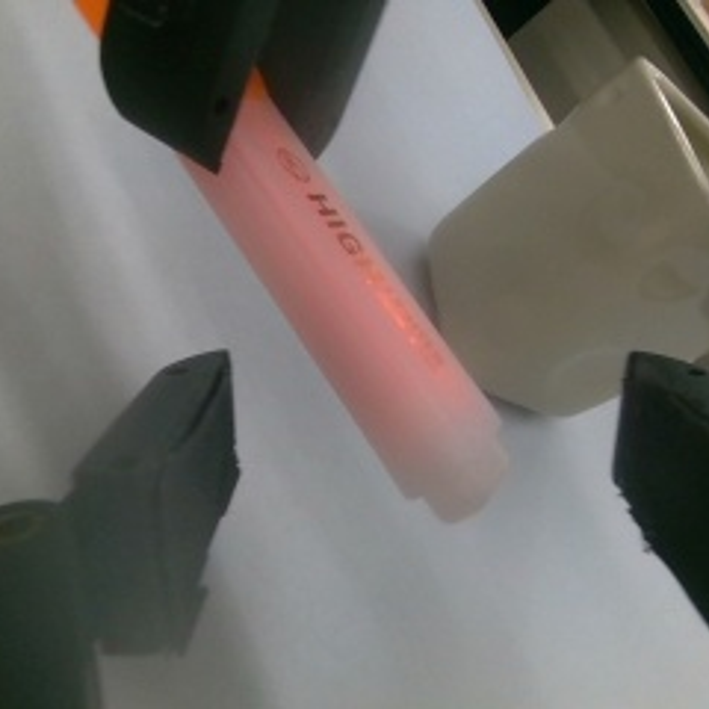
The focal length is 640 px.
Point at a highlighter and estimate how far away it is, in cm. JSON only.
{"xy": [418, 406], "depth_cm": 10.0}
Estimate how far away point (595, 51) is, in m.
1.449
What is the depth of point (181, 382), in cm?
8.8
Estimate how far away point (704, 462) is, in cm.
7.8
